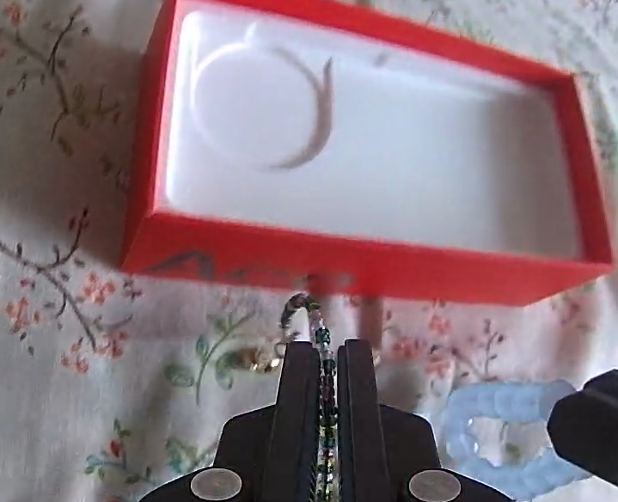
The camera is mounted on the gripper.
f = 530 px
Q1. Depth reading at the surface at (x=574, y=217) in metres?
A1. 0.249 m

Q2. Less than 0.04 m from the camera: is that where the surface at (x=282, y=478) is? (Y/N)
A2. N

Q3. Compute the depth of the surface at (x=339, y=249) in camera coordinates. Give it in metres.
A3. 0.192 m

